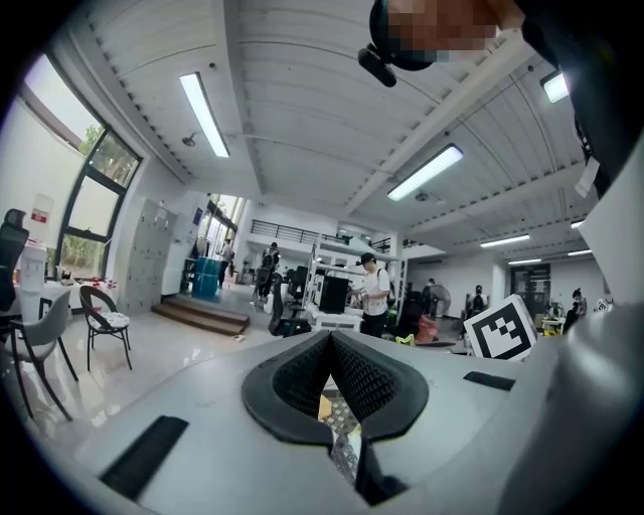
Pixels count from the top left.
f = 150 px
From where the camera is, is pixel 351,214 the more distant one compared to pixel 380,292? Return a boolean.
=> True
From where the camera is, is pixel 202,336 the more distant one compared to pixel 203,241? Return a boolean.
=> False
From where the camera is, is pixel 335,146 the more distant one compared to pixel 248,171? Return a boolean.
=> False
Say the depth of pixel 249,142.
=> Approximately 160 cm
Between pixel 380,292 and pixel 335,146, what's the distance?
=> Approximately 201 cm
